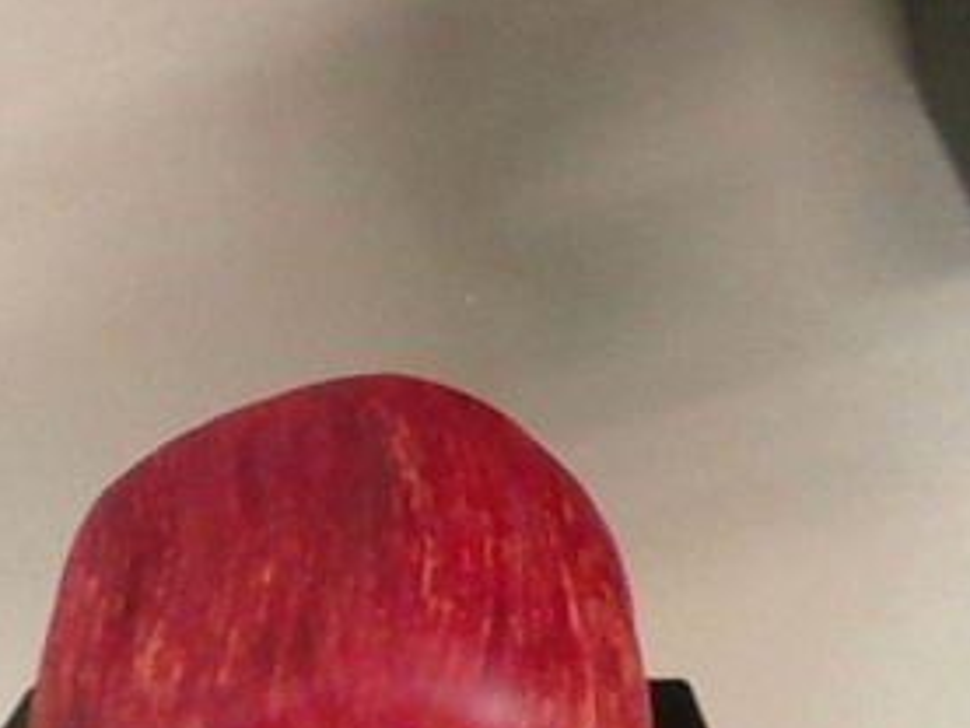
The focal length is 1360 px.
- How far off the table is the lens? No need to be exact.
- Around 25 centimetres
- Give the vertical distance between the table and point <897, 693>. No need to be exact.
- Around 0 centimetres
